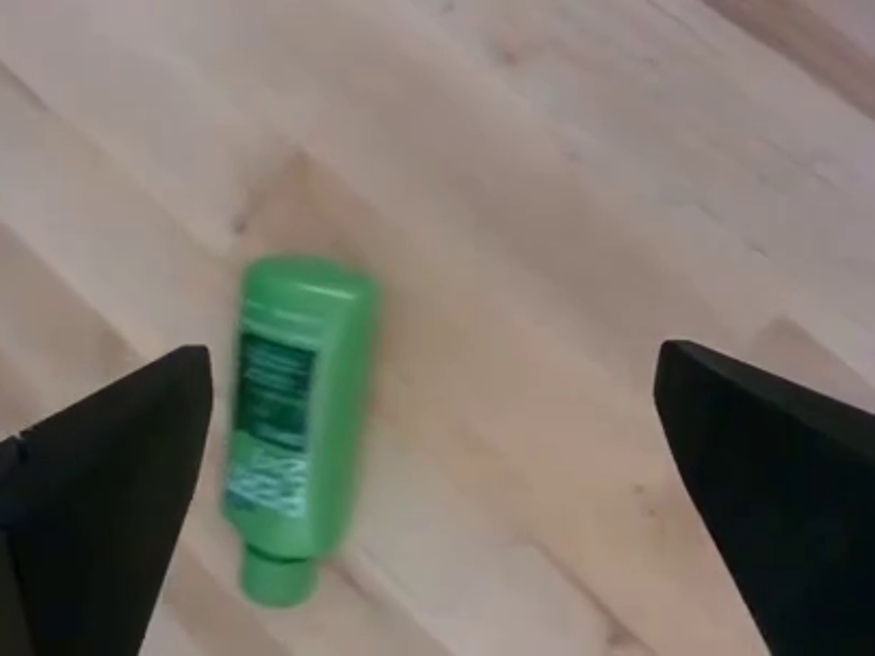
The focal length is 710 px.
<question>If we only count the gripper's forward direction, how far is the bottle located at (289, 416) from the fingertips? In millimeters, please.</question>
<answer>Around 63 millimeters forward.</answer>
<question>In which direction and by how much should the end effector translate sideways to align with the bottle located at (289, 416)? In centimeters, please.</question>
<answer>3.5 centimeters left, more or less.</answer>
